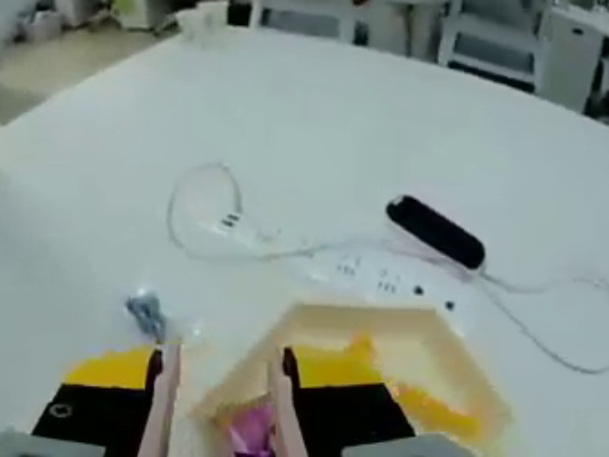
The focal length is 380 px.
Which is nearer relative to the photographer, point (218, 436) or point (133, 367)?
point (133, 367)

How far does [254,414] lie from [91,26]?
478.3cm

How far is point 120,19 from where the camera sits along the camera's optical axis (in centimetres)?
326.9

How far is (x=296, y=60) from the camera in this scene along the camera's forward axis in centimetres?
71.9

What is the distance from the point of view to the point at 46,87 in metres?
2.351

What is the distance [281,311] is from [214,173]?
0.206 m

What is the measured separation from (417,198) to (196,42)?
62.1 cm

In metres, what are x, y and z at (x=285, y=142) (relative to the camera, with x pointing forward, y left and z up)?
(0.505, 0.024, 0.114)

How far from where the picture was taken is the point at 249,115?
550 mm

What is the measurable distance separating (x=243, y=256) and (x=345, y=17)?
1.415 meters

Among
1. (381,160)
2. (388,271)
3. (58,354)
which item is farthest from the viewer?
(381,160)

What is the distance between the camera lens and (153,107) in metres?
0.558

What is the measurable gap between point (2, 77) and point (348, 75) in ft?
11.658

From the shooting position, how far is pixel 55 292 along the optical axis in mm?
305

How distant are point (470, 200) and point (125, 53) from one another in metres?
3.297

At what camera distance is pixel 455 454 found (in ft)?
0.210

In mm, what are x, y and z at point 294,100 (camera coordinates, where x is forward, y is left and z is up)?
(592, 12, 203)

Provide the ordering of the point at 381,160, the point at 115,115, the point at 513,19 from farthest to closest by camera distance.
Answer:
the point at 513,19 → the point at 115,115 → the point at 381,160

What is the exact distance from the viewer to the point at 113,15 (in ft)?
10.810

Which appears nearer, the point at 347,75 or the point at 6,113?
the point at 347,75

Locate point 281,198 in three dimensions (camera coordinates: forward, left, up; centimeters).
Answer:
(42.4, 2.5, 3.3)

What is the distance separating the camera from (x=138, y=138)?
49.4 cm

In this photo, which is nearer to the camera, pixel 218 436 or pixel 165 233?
pixel 218 436
